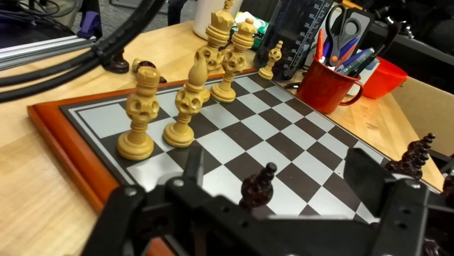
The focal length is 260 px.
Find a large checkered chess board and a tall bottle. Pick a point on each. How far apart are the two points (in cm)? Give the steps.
Large checkered chess board: at (262, 129), depth ≈ 32.7 cm
Tall bottle: at (300, 14), depth ≈ 46.3 cm
Offset in the image plane ≈ 22.0 cm
Depth offset = 46.3 − 32.7 = 13.6 cm
Total distance = √(offset in the image plane² + depth offset²) = √(22.0² + 13.6²) = 25.9 cm
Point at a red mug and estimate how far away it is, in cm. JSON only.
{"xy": [325, 85], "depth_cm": 45.2}
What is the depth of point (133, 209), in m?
0.095
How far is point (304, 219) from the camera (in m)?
0.095
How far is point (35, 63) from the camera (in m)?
0.309
